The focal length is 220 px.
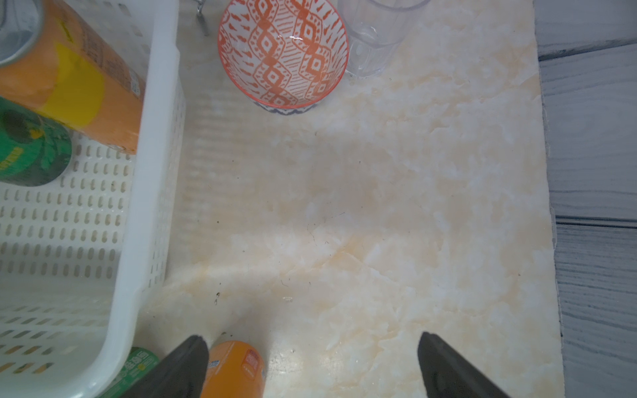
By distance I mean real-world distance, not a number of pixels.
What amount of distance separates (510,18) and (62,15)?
17.62 inches

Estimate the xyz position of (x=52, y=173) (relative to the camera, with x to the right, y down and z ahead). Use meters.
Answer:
(-0.238, -0.031, 0.202)

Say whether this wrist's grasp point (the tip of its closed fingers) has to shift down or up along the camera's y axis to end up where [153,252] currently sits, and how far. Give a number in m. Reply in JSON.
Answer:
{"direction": "up", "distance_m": 0.027}

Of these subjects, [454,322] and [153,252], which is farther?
[454,322]

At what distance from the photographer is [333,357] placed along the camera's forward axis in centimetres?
22.9

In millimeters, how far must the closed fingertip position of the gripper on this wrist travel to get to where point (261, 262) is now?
147

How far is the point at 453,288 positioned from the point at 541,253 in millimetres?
119

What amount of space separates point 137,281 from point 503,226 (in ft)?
1.144

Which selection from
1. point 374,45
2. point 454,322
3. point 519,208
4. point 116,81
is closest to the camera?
point 116,81

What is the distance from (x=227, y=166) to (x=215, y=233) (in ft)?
0.220

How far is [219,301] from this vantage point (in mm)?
224

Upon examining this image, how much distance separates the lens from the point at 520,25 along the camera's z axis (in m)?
0.289

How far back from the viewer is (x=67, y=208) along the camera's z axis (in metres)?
0.216

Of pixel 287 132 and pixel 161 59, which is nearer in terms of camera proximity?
pixel 161 59

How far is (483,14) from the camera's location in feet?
0.937

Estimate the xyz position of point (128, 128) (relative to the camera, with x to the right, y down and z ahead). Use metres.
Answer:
(-0.151, -0.061, 0.181)

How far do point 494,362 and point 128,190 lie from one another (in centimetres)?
42.2

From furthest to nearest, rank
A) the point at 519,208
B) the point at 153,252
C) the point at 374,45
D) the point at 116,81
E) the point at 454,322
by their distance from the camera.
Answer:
the point at 519,208, the point at 454,322, the point at 374,45, the point at 116,81, the point at 153,252

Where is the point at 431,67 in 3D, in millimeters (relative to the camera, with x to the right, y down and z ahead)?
(143, -161, 271)

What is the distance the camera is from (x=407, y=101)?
26.4 cm

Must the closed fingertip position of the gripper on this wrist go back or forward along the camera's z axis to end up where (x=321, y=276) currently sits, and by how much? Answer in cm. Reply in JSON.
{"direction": "forward", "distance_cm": 14.0}

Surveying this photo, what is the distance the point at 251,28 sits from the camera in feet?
0.721

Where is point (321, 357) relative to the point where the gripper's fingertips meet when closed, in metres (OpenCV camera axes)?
(0.007, 0.090, 0.133)

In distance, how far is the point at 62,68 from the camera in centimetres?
12.6

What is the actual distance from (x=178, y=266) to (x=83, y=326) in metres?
0.074

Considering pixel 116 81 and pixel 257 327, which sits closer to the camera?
pixel 116 81

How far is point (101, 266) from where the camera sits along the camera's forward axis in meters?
0.213
